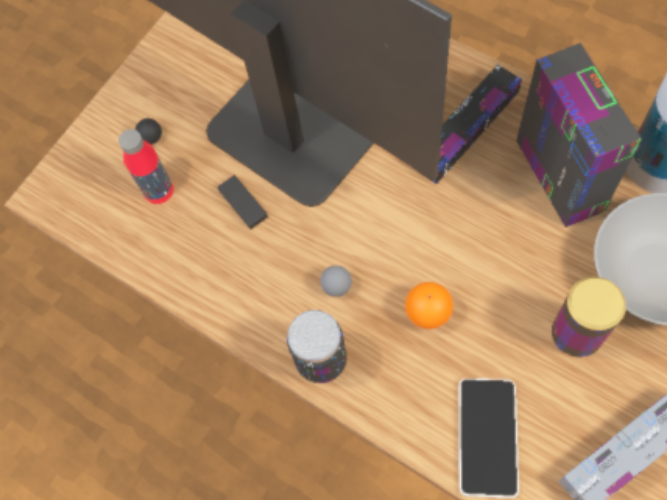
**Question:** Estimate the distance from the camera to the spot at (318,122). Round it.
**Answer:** 126 centimeters.

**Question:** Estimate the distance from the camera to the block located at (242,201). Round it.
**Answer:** 121 centimeters.

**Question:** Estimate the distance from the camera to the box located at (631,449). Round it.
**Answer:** 101 centimeters.

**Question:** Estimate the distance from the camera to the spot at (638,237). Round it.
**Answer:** 115 centimeters.

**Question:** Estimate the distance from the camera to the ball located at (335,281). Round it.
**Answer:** 112 centimeters.

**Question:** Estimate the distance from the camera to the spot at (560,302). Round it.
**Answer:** 113 centimeters.

